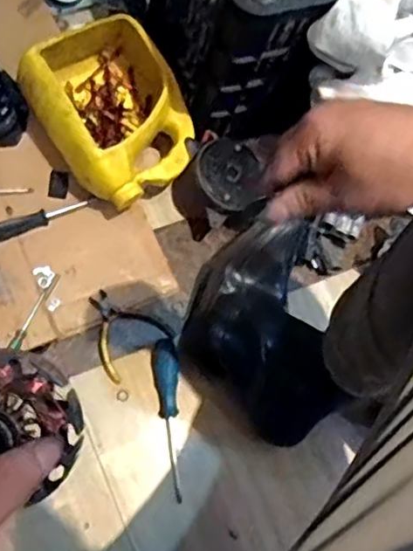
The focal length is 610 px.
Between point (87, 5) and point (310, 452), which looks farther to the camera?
point (87, 5)

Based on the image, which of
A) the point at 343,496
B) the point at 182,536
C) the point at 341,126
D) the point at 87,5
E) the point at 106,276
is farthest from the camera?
the point at 87,5

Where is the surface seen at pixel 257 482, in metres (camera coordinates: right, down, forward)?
(0.063, 0.263, 0.769)

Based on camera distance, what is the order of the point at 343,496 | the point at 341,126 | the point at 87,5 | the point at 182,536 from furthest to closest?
the point at 87,5
the point at 182,536
the point at 343,496
the point at 341,126

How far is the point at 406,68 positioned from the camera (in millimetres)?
774

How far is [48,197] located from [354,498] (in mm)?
571

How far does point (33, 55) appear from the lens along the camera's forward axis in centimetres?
74.2

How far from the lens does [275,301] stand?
773 mm

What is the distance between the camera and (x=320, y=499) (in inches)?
30.42

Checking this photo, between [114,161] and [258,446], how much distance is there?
1.328ft

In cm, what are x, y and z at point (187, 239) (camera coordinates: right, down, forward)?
(-2.9, -4.9, 86.0)

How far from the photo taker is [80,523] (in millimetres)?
705

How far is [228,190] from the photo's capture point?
0.807 metres

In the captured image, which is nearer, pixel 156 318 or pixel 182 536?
pixel 182 536

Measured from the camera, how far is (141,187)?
79.9 centimetres

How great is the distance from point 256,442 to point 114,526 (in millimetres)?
207

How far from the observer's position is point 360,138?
1.176ft

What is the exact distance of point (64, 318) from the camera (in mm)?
763

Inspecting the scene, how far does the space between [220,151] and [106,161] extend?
169mm

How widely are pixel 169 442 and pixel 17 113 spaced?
1.538ft

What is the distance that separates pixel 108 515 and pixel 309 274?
1.402ft

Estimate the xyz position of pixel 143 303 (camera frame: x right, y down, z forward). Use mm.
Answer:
(-85, 38, 800)

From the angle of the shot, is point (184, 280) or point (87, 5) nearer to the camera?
point (184, 280)
